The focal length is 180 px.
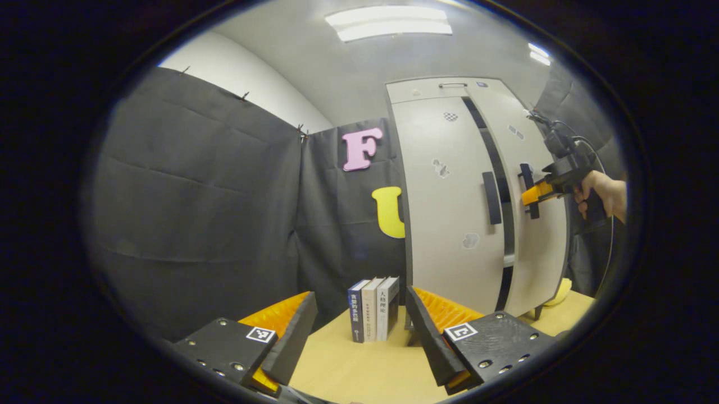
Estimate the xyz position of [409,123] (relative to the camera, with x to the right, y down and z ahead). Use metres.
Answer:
(0.165, -0.297, 0.510)

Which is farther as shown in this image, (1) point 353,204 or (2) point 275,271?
(1) point 353,204

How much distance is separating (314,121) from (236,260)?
2.207 metres

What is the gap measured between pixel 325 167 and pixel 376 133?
17.69 inches

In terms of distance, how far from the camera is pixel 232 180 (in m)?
0.705

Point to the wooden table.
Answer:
(348, 370)

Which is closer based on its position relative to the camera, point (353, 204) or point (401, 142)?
point (401, 142)

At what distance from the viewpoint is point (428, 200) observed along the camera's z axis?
1.491 ft

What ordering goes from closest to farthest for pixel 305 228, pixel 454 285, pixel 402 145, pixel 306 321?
pixel 306 321 → pixel 454 285 → pixel 402 145 → pixel 305 228

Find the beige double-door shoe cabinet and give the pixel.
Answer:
(444, 90)

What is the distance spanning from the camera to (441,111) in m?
0.474

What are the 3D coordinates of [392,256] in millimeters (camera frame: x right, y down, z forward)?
(191, 332, 968)

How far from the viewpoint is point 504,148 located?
36.7 cm

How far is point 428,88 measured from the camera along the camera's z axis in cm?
50.6

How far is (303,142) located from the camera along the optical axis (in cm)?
129.2

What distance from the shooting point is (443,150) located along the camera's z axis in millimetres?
456

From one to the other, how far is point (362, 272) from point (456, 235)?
0.745 metres

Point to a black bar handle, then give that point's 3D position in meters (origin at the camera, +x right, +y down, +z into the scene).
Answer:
[491, 197], at (0.328, -0.019, 0.356)

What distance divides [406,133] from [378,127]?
776 mm

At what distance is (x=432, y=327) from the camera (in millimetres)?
74
